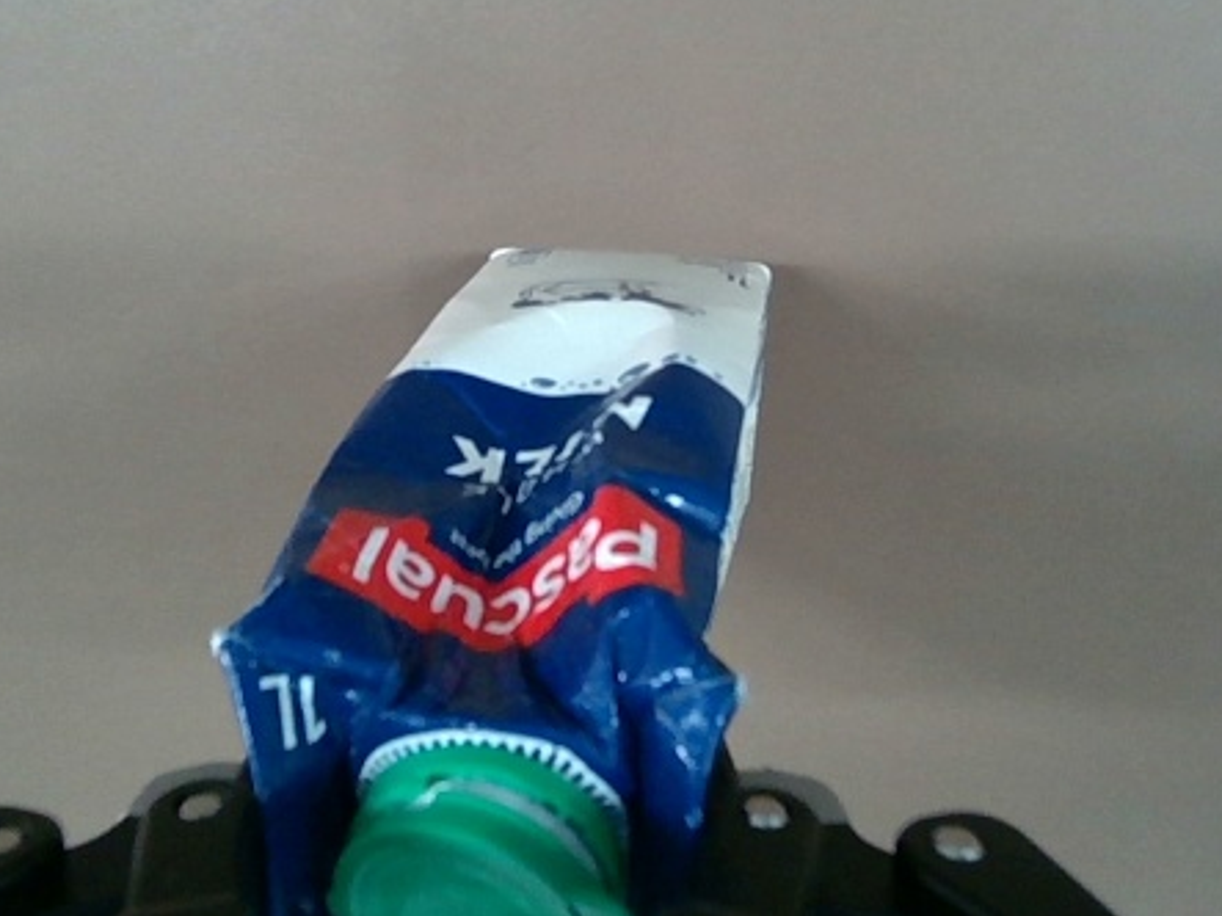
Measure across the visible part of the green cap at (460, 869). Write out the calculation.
Physical span ≈ 2.9 cm
Endpoints: (337, 869), (622, 869)
Apparent span = 622 - 337 = 285 px
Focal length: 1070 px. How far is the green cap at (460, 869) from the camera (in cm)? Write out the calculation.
Distance = focal length × physical span / apparent span = 1070 × 2.9 / 285 = 10.9 cm
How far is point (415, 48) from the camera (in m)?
0.310
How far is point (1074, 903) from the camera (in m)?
0.100
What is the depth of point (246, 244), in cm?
33.1
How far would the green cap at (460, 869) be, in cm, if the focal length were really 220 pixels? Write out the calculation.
Distance = focal length × physical span / apparent span = 220 × 2.9 / 285 = 2.2 cm
